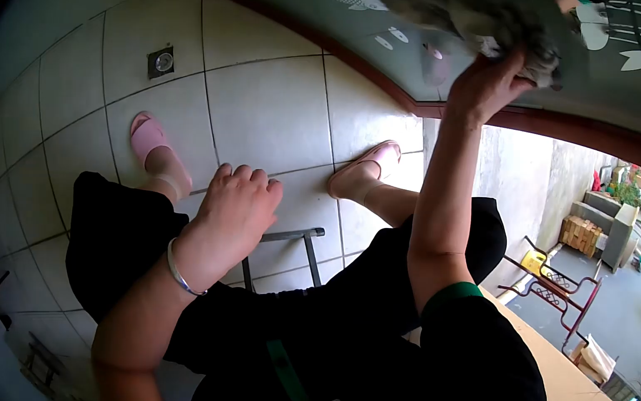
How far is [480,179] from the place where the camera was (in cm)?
90.3

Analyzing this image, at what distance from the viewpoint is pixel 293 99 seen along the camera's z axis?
0.634 metres

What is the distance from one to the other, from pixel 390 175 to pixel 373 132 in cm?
13.9

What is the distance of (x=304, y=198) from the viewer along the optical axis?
74.2 centimetres

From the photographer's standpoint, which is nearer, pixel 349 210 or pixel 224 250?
pixel 224 250

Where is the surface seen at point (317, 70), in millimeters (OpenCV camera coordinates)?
(-13, -348, 621)

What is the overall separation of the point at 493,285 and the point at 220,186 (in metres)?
1.587

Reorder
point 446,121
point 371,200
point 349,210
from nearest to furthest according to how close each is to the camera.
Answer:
point 446,121, point 371,200, point 349,210

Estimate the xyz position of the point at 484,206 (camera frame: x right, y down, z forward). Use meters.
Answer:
(0.310, 0.008, 0.415)

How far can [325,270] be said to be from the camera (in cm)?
85.0

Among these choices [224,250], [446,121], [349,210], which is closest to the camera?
[224,250]

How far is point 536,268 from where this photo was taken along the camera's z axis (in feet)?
3.736

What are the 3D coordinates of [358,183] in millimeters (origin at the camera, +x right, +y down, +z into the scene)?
(96, -43, 643)

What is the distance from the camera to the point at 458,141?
0.269 meters

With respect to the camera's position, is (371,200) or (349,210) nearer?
(371,200)

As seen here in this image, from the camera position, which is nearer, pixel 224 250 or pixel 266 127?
pixel 224 250

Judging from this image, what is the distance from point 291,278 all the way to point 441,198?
0.601m

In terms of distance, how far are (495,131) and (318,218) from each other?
0.811 meters

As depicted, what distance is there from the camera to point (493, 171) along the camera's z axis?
92.9cm

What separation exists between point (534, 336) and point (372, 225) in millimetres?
776

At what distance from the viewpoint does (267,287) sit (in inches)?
30.98

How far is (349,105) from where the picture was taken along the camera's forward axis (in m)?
0.685

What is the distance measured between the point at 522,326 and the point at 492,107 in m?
0.943
